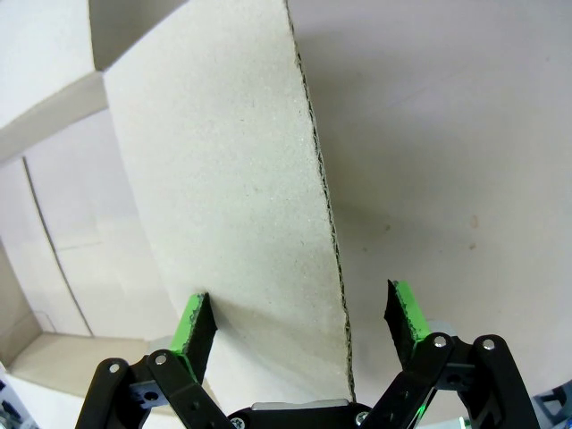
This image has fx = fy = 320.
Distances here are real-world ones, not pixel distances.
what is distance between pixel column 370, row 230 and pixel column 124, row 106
7.9 in.
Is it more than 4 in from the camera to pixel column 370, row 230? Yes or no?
Yes.
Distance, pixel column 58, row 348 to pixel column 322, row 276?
16.1 in.
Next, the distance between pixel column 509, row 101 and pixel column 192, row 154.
9.4 in.
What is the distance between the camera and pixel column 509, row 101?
8.0 in.
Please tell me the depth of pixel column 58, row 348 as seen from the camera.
13.2 in.
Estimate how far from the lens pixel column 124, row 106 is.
5.0 in.
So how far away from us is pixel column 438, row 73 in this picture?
8.2 in.
